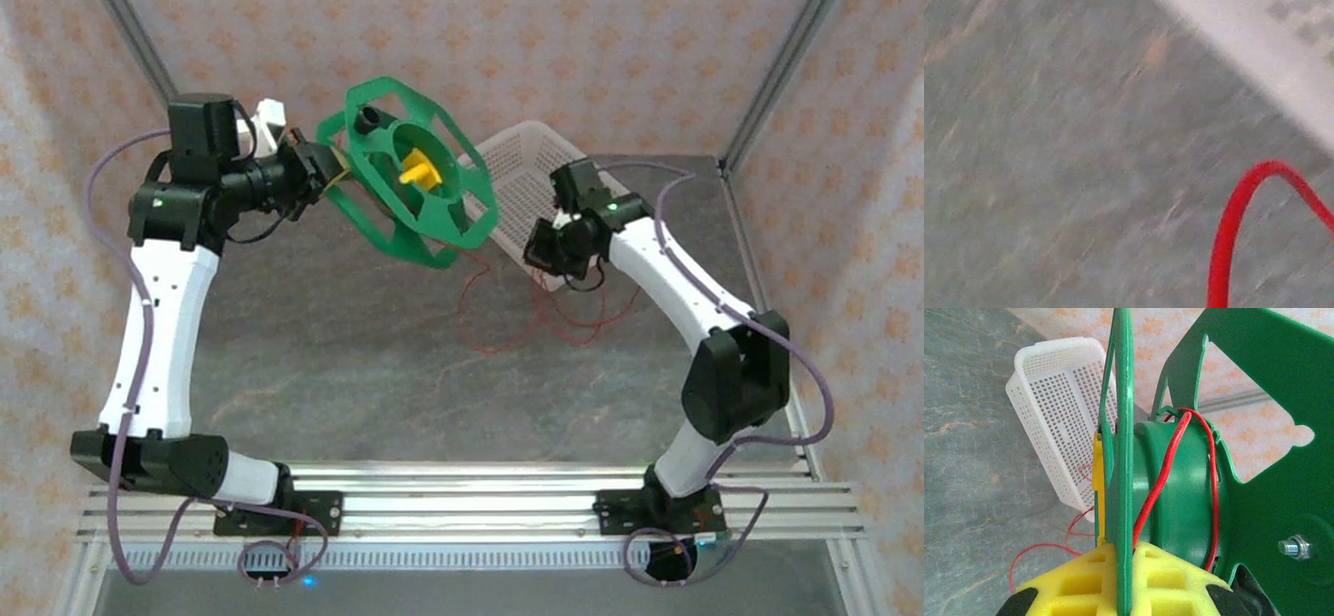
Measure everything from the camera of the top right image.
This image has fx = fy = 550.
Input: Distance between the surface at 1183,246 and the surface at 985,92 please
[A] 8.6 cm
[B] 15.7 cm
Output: [B] 15.7 cm
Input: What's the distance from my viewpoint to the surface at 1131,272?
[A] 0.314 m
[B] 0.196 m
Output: [A] 0.314 m
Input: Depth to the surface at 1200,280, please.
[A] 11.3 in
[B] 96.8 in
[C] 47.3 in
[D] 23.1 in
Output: [A] 11.3 in
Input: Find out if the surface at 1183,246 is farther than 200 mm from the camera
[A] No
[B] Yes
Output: [B] Yes
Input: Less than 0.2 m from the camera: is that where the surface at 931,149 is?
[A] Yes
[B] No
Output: [B] No
